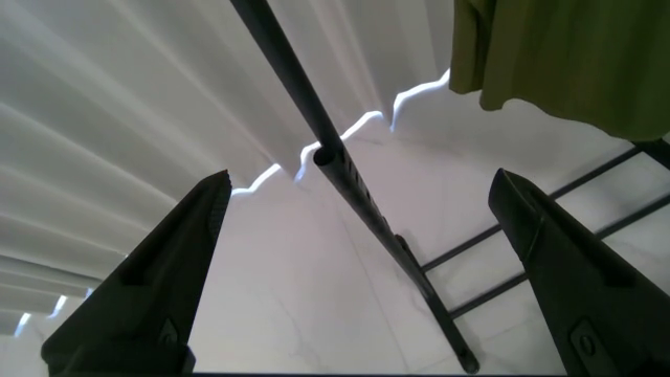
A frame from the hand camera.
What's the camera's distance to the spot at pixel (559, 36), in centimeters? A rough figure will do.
From the lens, the spot at pixel (559, 36) is about 49 centimeters away.
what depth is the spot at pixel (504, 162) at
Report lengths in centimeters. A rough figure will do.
Relative to the camera, the spot at pixel (504, 162) sits at a depth of 105 centimeters.
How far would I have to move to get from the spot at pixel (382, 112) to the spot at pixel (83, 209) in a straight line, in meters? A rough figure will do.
The vector from the spot at pixel (382, 112) to the spot at pixel (83, 209) has a length of 1.08 meters.
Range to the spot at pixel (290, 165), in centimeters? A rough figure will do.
From the lens, the spot at pixel (290, 165) is about 130 centimeters away.
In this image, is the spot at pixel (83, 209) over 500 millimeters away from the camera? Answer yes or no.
yes
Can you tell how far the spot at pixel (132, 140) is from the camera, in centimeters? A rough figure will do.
The distance between the lens and the spot at pixel (132, 140) is 102 centimeters.
